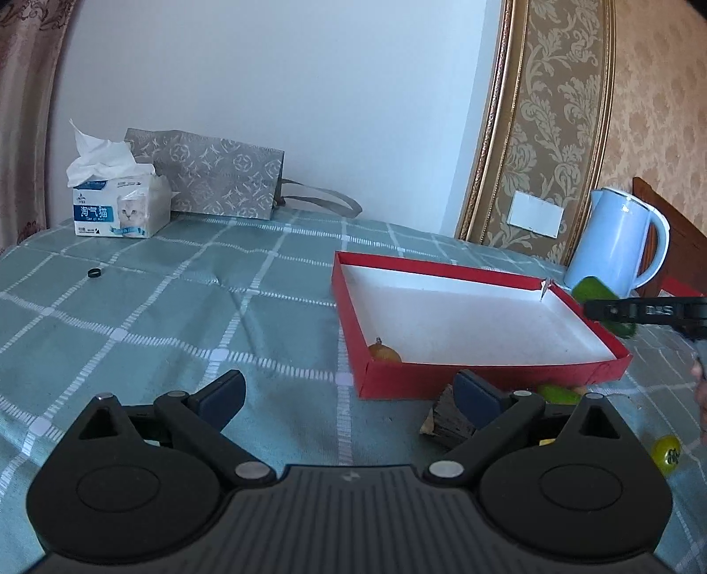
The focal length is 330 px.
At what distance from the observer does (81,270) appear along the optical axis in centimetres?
26.9

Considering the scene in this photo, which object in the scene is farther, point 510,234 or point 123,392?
point 510,234

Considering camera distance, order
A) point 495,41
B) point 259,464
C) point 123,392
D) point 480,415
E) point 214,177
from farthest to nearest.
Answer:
point 495,41 → point 214,177 → point 123,392 → point 480,415 → point 259,464

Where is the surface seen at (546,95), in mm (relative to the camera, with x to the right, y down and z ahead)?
(500, -506, 620)

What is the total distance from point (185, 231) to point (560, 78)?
93.7 centimetres

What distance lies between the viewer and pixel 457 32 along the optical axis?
0.625m

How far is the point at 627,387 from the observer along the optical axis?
0.270 metres

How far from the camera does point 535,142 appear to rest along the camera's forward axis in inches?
26.60

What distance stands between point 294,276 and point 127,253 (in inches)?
8.24

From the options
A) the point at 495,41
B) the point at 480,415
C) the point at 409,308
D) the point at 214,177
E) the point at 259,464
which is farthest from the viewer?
the point at 495,41

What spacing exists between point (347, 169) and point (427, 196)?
22.0 centimetres

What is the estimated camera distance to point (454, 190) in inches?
31.33

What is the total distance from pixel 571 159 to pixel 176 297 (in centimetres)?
94.0

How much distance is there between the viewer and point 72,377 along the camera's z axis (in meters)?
0.157

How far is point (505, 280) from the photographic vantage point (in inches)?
16.26

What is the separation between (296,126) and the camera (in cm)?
72.7

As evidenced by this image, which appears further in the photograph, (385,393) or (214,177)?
(214,177)

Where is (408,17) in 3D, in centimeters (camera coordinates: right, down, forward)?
(14.8, -70.0, 60.8)

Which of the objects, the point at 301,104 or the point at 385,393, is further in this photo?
the point at 301,104

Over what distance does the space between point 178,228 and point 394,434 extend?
410mm

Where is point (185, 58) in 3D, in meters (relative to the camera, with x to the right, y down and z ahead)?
(-0.427, -0.609, 0.615)

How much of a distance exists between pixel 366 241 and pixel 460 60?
59.9 centimetres

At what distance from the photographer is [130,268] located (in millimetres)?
299
